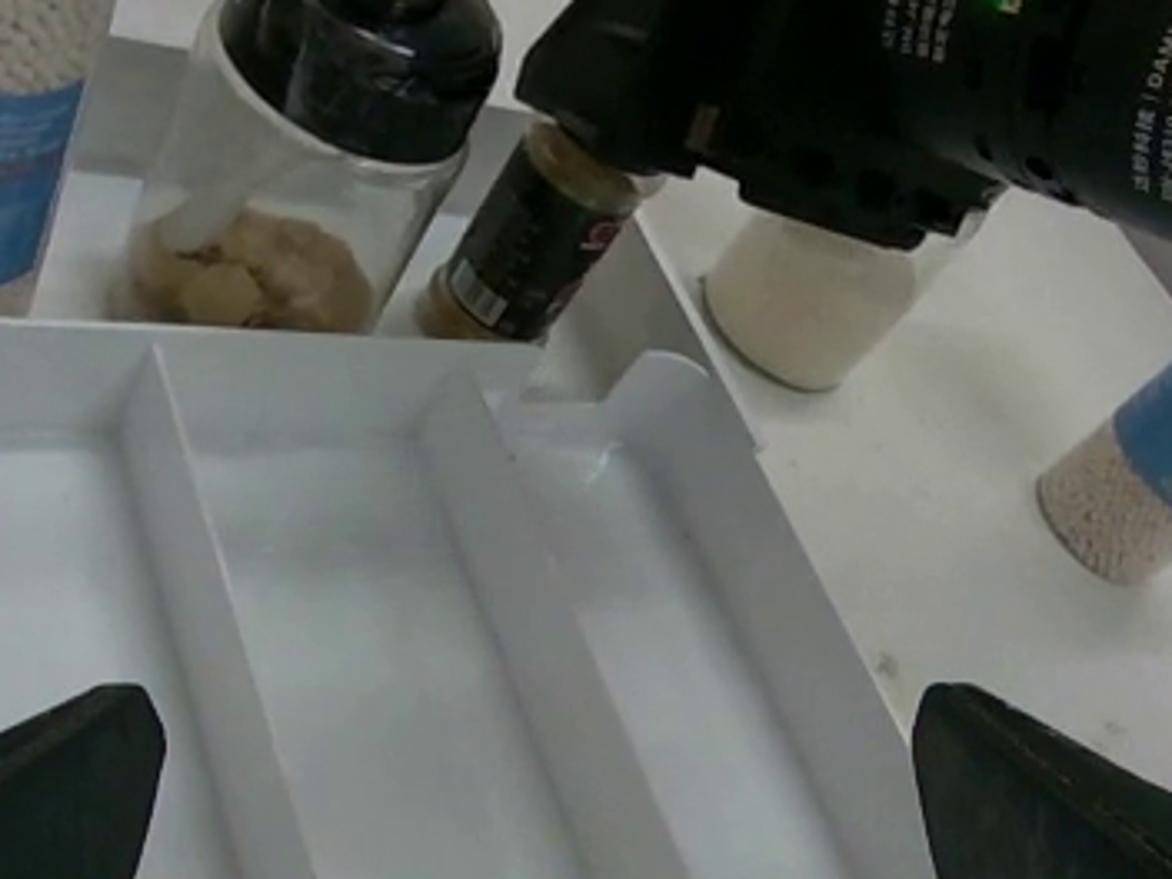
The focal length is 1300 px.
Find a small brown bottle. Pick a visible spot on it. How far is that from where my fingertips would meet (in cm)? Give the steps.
Where the fingertips would meet: at (530, 716), depth ≈ 14.9 cm
Small brown bottle: at (554, 211), depth ≈ 33.7 cm
Ahead = object depth - fingertip depth = 33.7 - 14.9 = 18.8 cm
Right of the fingertips ≈ 0.0 cm
Down from the fingertips ≈ -11.0 cm
Distance = √(ahead² + right² + down²) = √(18.8² + 0.0² + (-11.0)²) = 21.8 cm
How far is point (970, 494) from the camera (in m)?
0.485
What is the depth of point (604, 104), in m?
0.303
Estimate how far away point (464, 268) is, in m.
0.360
